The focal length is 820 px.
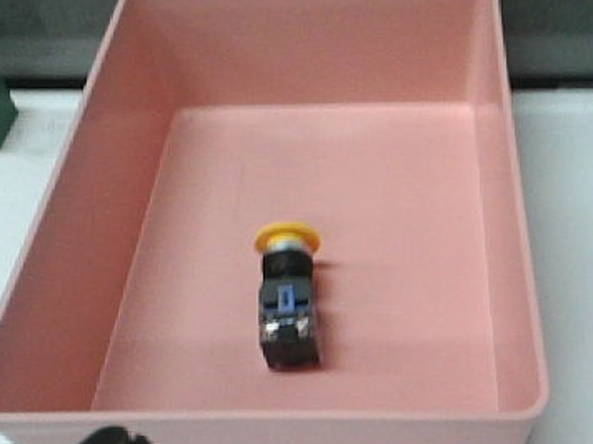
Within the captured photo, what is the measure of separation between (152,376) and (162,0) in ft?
0.786

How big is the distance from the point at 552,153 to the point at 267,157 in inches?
7.56

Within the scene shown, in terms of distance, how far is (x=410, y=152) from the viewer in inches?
21.75

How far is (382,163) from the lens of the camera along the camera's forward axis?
1.796 ft

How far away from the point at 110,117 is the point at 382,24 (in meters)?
0.180

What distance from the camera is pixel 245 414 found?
32.5 centimetres

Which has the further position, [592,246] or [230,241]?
[230,241]

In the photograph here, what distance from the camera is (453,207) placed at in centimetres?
51.4

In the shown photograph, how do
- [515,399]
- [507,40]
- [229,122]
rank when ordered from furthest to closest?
[229,122]
[507,40]
[515,399]

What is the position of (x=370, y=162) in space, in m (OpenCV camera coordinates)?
(0.050, -0.040, 0.550)

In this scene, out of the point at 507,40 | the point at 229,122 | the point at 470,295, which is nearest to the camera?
the point at 470,295

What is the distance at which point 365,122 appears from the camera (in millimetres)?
577

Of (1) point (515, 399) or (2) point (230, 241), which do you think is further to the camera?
(2) point (230, 241)

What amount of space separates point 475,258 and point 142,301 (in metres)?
0.200

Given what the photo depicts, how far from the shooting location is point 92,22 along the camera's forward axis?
23.46 inches

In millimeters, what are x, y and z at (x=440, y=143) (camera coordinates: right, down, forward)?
(98, -53, 554)

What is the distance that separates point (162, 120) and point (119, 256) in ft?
0.410

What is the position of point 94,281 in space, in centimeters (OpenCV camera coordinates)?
(-11.1, 3.3, 46.4)

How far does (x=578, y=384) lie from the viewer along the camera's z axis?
0.422 meters

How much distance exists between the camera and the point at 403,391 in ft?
1.414

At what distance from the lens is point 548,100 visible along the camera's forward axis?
0.572 meters

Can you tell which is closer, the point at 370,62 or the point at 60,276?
the point at 60,276

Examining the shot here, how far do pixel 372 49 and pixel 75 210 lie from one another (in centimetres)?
22.2
